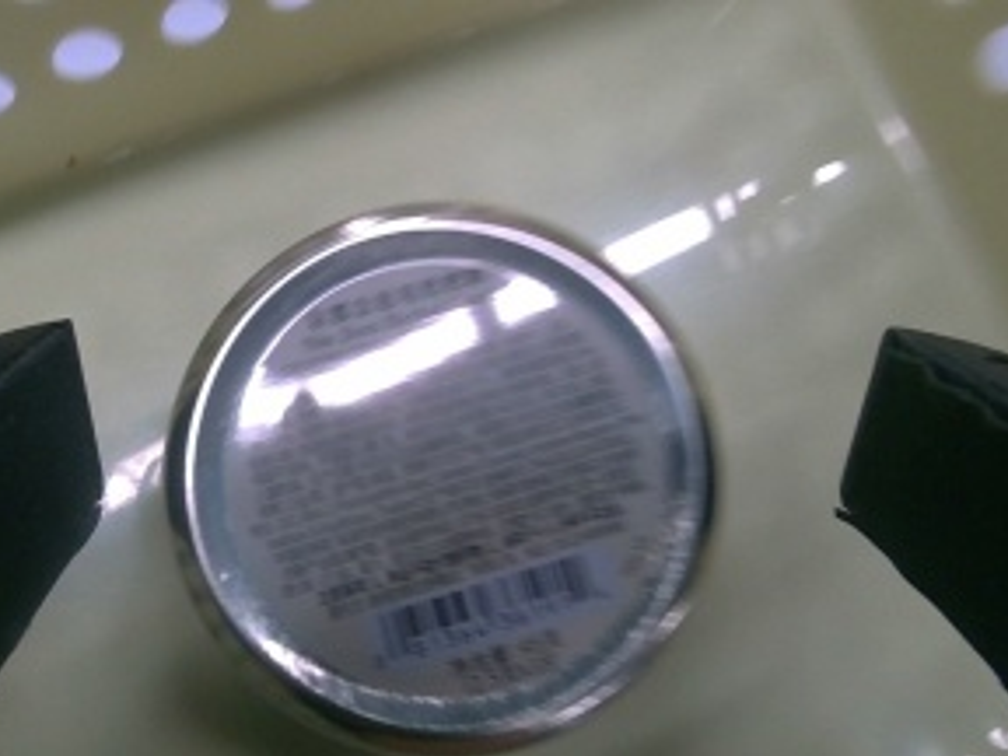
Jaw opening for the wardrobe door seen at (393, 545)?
There isn't a wardrobe door in this view.

the round tin seen at (439, 477) how wide
2.5 inches

